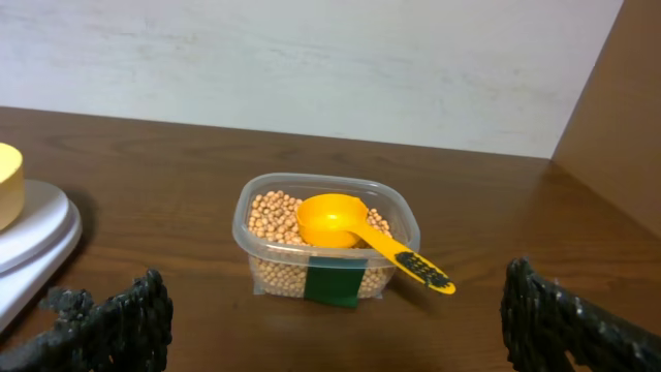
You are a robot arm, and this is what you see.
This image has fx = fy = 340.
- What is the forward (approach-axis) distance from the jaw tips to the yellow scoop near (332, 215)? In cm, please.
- 19.9 cm.
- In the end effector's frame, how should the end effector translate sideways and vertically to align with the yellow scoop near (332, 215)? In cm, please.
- 0.3 cm to the right, 8.4 cm down.
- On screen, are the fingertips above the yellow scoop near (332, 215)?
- No.
